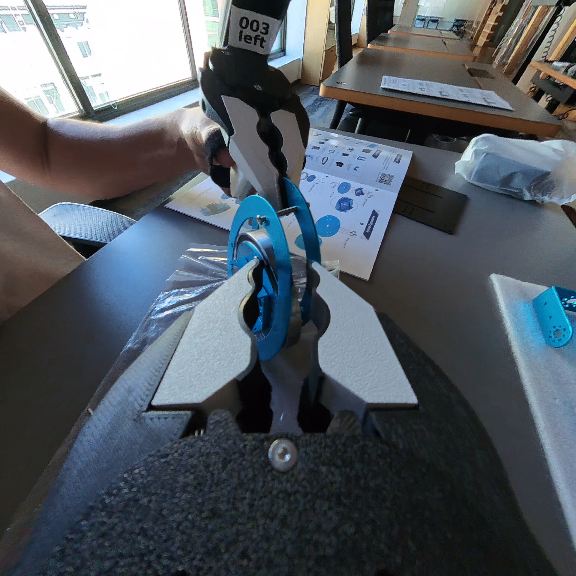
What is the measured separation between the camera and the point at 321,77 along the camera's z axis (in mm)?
3832

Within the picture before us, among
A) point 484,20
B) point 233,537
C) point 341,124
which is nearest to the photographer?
point 233,537

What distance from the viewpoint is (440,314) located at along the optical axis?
9.70 inches

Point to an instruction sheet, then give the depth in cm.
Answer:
(358, 199), 37.0 cm

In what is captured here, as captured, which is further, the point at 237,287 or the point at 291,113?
the point at 291,113

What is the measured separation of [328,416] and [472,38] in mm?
7820

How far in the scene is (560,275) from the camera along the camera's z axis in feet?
0.97

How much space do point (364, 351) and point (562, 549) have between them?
20.1 centimetres

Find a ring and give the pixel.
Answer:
(282, 280)

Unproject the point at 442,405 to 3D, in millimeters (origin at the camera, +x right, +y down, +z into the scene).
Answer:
(40, 30, 62)

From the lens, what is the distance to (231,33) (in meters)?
0.20

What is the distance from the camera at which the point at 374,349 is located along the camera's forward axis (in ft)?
0.26

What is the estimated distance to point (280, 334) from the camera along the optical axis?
0.14m

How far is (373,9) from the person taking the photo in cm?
203.3

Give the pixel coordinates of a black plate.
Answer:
(430,205)

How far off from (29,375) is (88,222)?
40.4cm

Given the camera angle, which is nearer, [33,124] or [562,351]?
[562,351]

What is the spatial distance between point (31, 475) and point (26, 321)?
0.13m

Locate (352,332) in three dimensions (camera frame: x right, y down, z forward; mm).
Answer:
(23, 16, 84)

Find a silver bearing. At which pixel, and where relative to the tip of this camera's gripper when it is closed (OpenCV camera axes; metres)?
[265,246], offset (-0.013, -0.010, -0.004)

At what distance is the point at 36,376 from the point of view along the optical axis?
0.18 m
